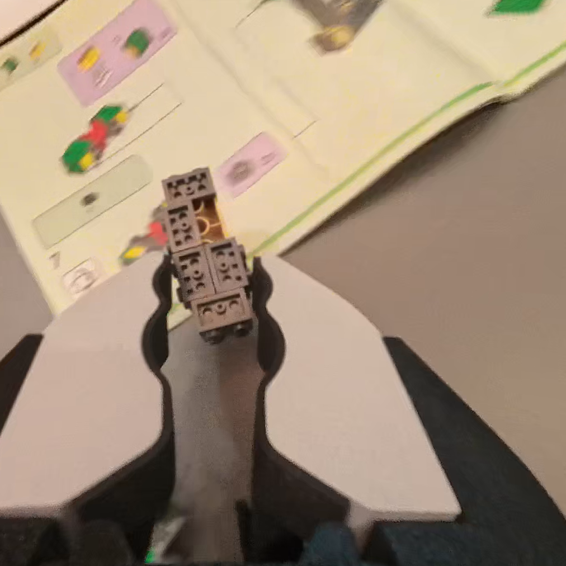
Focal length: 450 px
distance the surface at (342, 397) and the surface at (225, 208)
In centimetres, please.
11.4 cm
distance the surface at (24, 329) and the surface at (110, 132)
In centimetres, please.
9.4 cm
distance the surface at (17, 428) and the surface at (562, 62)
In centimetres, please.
21.9 cm
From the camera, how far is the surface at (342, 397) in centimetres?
8.3 cm
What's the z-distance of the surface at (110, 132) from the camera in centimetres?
19.3 cm
